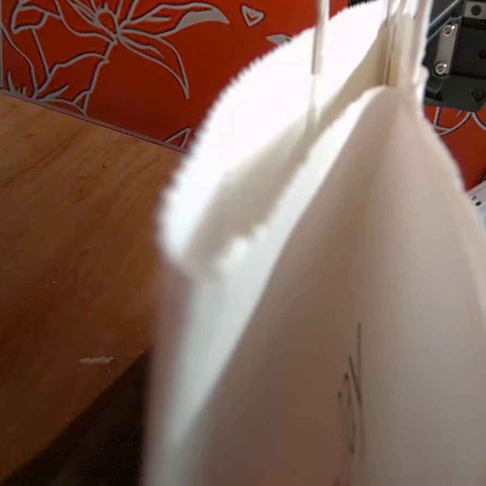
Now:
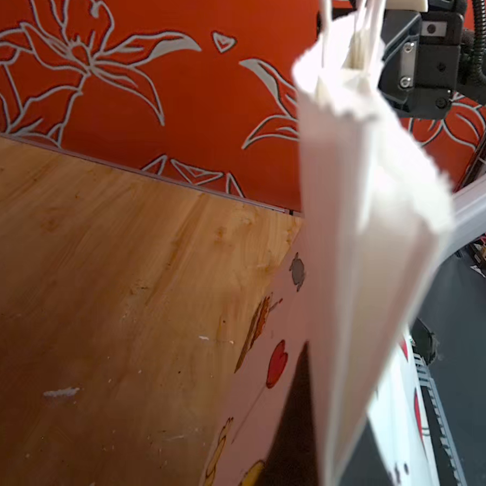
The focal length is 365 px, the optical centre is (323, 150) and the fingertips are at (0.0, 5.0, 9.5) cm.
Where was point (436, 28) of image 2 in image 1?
[482, 10]
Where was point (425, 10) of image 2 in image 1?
out of view
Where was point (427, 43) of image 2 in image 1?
[469, 25]
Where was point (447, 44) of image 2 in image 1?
out of view
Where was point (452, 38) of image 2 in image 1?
out of view
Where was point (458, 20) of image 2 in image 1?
out of view
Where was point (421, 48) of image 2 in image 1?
[463, 31]
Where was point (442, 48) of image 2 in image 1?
out of view
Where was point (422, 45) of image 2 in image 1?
[464, 28]
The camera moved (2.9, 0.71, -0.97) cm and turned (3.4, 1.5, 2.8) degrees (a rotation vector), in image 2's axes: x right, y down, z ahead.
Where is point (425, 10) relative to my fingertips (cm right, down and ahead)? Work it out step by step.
Same point in image 1: out of view, so can't triangulate
Estimated depth ≈ 25.6 cm
Right of the camera ≈ 7.1 cm
Down from the camera ≈ -9.3 cm
From the fingertips = (right, down, depth) − fingertips = (7.1, -9.3, 25.6) − (0.0, 5.0, 9.5) = (7.1, -14.3, 16.1) cm
Between the fingers? no
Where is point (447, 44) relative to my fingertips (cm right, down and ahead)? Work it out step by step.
Same point in image 1: out of view, so can't triangulate
Estimated depth ≈ 26.0 cm
Right of the camera ≈ 8.8 cm
Down from the camera ≈ -7.1 cm
From the fingertips = (right, down, depth) − fingertips = (8.8, -7.1, 26.0) − (0.0, 5.0, 9.5) = (8.8, -12.1, 16.5) cm
Between the fingers? no
